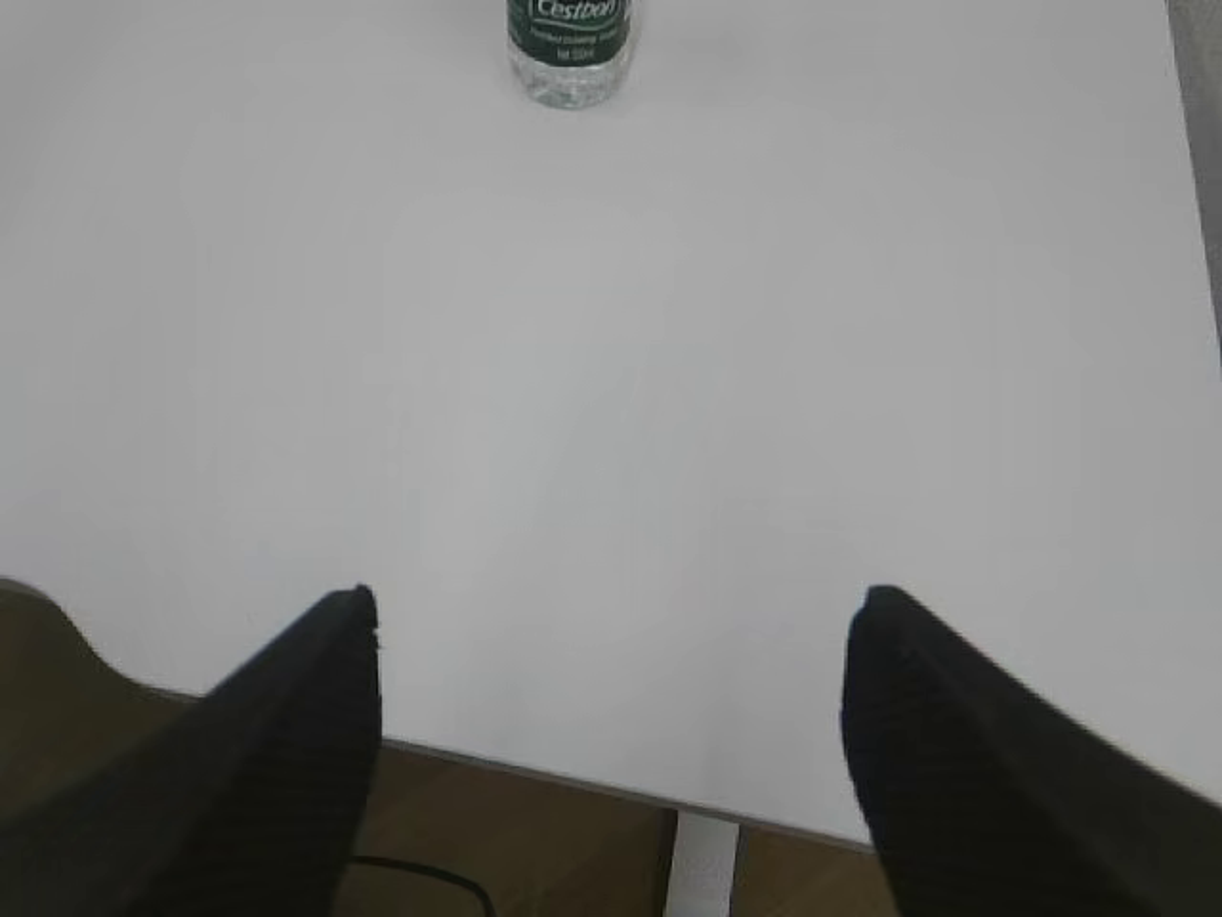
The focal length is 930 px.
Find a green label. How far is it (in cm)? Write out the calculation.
Location: (562, 33)
Opposite edges: (510, 33), (627, 33)
Apparent span = 627 − 510 = 117 px
Actual span ≈ 5.5 cm
Depth = focal length × actual span ÷ apparent span = 930 × 5.5 ÷ 117 = 43.7 cm
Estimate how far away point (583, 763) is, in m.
0.313
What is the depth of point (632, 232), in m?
0.431
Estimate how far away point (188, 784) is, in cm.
7.5
